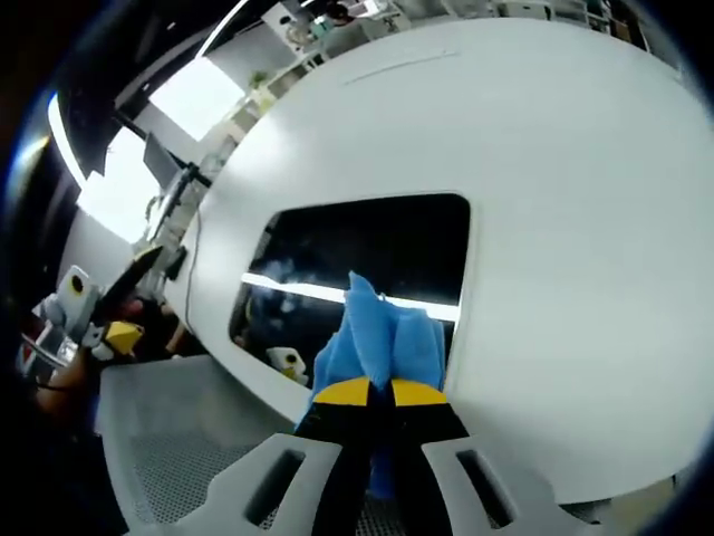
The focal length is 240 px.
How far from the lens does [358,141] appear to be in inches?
10.02

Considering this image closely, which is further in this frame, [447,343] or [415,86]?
[415,86]

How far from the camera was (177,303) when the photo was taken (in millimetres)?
376

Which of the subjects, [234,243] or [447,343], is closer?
[447,343]

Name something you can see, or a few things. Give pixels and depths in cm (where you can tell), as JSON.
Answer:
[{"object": "blue cloth", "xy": [379, 335], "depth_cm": 11.2}, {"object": "mirror", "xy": [368, 248]}]

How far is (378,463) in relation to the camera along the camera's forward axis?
0.08 m

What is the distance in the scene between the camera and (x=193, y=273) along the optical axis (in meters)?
0.37

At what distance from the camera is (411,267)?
152 millimetres

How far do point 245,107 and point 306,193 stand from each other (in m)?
4.26

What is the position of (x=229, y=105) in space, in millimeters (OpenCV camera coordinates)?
(-2376, -2862, 2711)

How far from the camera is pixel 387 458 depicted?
0.08 meters

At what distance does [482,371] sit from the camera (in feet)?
0.36

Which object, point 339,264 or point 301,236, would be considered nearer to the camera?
point 339,264

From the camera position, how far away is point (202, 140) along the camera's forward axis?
263.6 cm

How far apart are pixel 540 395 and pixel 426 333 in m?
0.08

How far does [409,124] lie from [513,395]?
267mm

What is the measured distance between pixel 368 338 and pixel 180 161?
3.408 feet

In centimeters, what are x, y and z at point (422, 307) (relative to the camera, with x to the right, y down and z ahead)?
(3.2, 2.0, 13.7)
